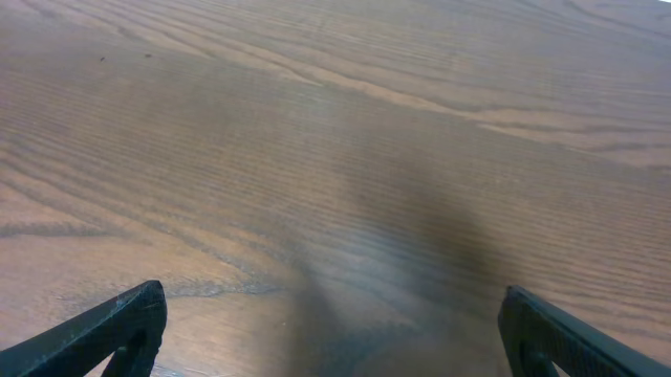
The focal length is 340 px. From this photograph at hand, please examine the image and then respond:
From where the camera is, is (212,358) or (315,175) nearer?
(212,358)

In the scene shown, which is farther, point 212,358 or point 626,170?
point 626,170

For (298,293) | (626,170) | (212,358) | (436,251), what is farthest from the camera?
(626,170)

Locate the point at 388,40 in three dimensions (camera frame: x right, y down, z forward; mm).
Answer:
(58, -151, 349)

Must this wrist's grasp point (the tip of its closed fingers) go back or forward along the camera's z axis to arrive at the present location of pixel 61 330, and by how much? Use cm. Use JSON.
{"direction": "back", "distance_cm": 2.9}

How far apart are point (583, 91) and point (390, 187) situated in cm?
24.0

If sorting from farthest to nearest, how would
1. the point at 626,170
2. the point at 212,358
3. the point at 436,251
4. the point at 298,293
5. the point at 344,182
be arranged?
the point at 626,170 > the point at 344,182 > the point at 436,251 > the point at 298,293 > the point at 212,358

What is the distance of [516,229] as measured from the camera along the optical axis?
23.3 centimetres

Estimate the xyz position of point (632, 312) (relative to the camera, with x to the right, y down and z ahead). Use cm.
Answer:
(18.4, 7.7, 20.7)

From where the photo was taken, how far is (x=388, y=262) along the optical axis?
212mm

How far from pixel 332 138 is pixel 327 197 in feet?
0.178

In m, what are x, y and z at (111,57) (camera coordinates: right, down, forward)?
(-0.195, -0.115, 0.298)

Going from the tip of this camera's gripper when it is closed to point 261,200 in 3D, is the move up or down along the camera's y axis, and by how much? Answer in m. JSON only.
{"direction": "up", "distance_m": 0.026}

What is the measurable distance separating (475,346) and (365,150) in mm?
149

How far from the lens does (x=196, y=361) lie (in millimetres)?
172

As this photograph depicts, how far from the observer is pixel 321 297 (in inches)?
7.71

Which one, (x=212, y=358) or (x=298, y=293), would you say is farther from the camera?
(x=298, y=293)

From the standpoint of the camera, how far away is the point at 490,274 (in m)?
0.213

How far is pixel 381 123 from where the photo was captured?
0.280m

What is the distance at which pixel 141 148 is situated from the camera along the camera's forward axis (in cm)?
24.5

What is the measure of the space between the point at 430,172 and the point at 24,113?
1.012 ft

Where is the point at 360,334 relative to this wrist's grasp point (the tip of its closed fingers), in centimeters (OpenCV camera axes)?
(1.5, 4.6, 9.2)

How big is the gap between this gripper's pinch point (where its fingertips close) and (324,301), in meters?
0.105

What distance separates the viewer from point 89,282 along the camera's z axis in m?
0.189

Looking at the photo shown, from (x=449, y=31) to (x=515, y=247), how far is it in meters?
0.254

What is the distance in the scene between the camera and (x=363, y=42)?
343 millimetres

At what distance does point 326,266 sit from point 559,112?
0.261m
